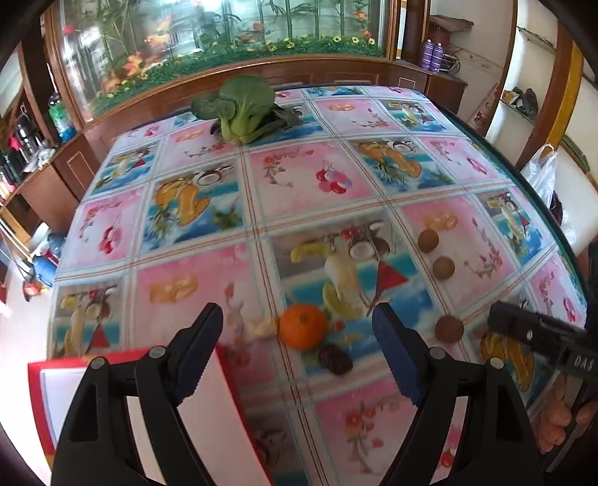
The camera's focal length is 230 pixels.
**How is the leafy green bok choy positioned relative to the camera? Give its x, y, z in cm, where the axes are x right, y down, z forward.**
(-7.2, -18.7, 26.7)

